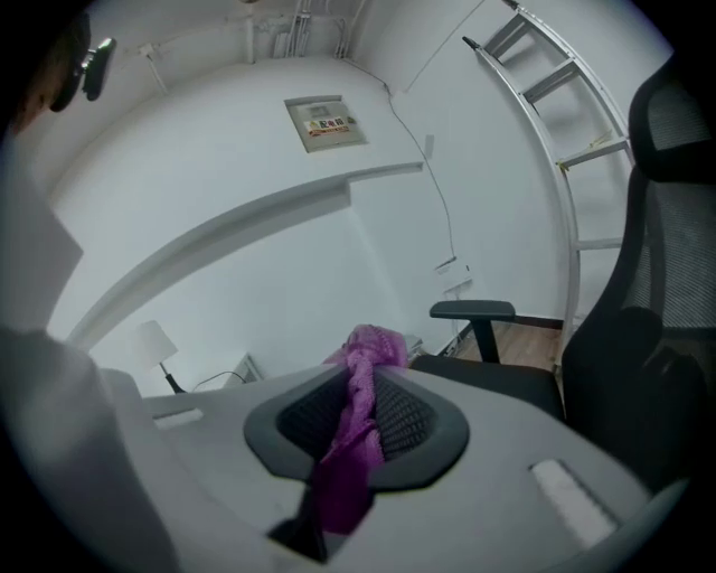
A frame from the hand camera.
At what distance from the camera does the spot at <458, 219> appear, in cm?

106.9 centimeters

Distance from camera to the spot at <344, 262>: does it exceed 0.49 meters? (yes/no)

yes

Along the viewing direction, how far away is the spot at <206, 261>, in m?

0.728 meters

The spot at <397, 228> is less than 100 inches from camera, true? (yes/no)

yes

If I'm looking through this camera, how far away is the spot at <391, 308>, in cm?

108.8 centimeters

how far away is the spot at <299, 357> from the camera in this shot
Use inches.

35.2 inches

